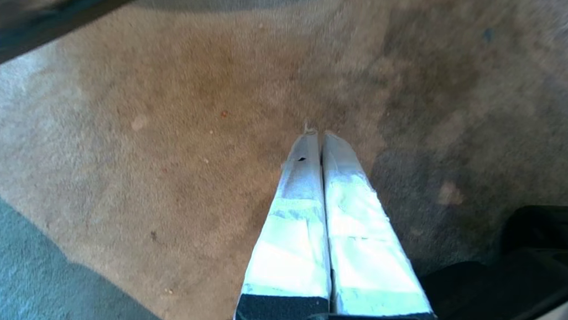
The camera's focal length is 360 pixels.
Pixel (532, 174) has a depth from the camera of 0.493m.
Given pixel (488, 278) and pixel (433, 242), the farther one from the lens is pixel (433, 242).
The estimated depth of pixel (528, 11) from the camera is 0.452m.
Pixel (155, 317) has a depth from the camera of 0.553m.
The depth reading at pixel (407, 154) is 0.493m.
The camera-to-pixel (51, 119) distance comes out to 0.500m.
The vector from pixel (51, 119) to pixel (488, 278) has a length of 0.570m.
